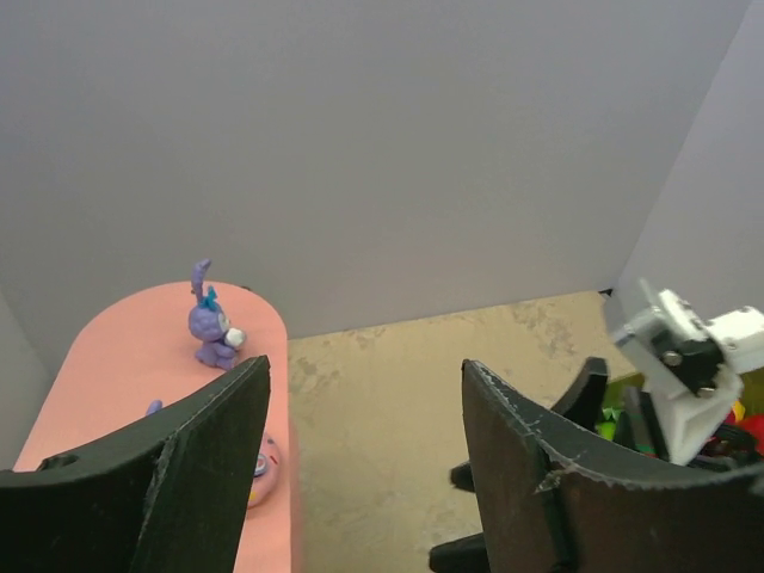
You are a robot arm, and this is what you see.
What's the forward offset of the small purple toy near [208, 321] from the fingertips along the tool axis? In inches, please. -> The small purple toy near [208, 321]: 5.6 inches.
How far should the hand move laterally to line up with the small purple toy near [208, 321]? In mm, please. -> 132 millimetres left, approximately.
